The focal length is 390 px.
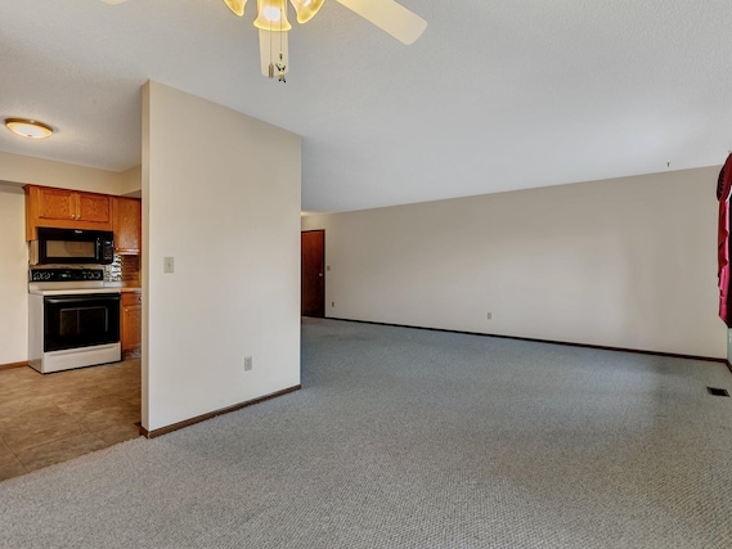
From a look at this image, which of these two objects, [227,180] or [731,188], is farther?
[731,188]

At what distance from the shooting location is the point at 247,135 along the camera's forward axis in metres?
3.01

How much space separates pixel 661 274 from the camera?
15.7 feet

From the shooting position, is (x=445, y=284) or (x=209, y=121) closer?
(x=209, y=121)

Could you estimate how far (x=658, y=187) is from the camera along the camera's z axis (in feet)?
15.7

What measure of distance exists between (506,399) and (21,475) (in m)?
3.29

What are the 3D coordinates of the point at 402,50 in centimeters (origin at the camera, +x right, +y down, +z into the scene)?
(20, -123, 211)

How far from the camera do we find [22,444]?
95.0 inches

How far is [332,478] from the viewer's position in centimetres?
203

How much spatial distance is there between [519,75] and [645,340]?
417cm

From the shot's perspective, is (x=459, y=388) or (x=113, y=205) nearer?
(x=459, y=388)

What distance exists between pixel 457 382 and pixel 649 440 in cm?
157

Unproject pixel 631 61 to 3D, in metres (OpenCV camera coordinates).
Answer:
(1.51, -1.21, 2.21)

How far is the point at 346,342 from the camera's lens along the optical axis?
5.76 metres

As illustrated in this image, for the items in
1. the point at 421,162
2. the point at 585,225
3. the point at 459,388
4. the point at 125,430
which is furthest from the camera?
the point at 585,225

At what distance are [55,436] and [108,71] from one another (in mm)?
2363

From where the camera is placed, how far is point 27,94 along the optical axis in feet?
8.55

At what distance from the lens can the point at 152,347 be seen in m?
2.47

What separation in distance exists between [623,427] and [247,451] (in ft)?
8.29

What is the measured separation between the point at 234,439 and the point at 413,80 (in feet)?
8.41

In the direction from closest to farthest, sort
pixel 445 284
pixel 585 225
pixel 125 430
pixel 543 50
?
pixel 543 50
pixel 125 430
pixel 585 225
pixel 445 284

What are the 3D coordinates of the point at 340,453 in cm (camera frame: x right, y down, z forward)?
(-15, 107, 231)

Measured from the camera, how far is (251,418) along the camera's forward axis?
2807mm
